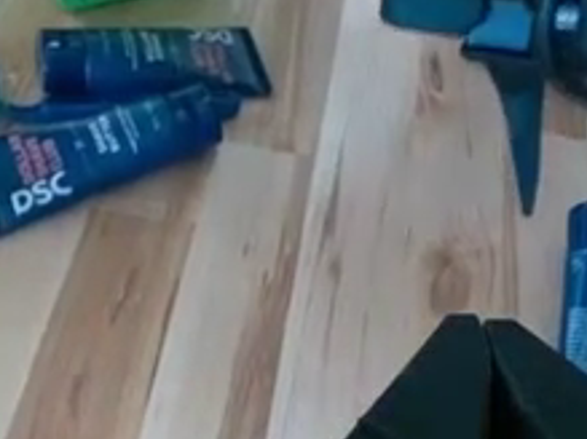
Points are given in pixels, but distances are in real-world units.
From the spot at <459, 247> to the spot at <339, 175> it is 6 cm.
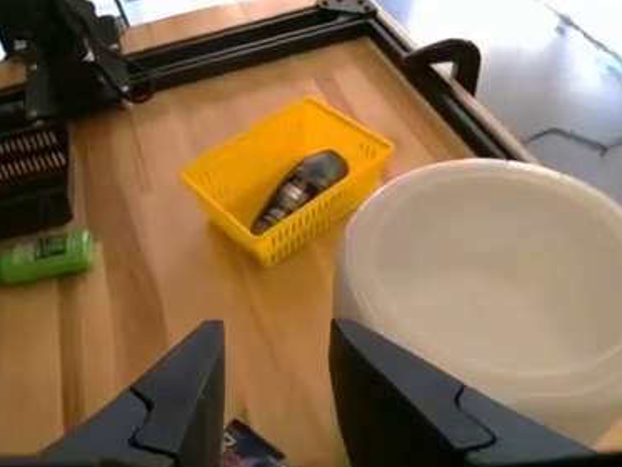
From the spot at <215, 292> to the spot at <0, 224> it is 22 cm.
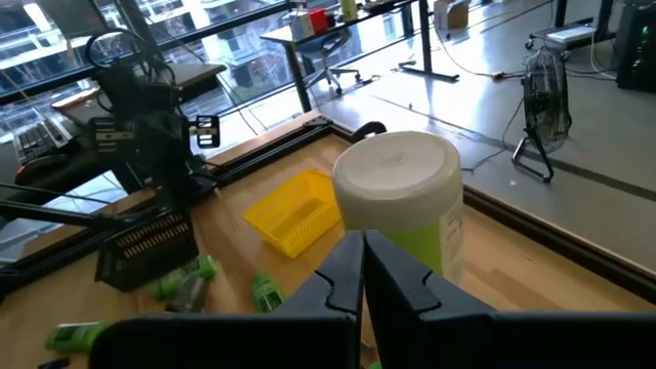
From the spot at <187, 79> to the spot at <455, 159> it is 109 cm.
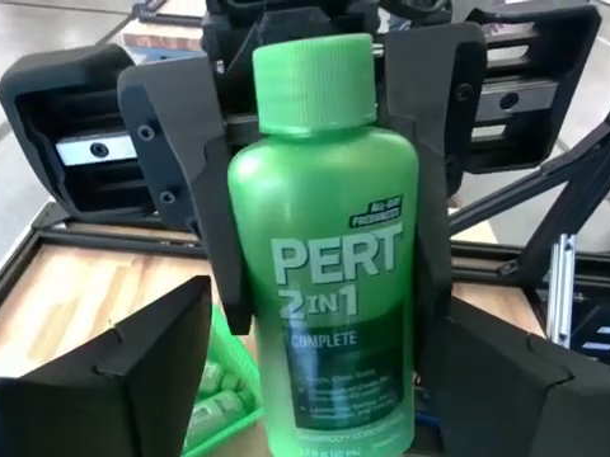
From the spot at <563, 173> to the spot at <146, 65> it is 53 cm.
